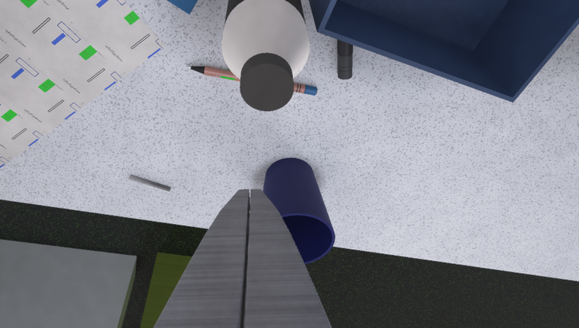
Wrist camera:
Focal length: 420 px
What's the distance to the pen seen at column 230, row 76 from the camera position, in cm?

39.7

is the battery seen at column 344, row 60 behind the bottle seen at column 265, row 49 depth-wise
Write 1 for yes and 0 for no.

1

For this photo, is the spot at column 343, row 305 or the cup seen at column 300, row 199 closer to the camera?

cup seen at column 300, row 199

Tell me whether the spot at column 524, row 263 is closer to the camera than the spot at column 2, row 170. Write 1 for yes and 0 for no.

0

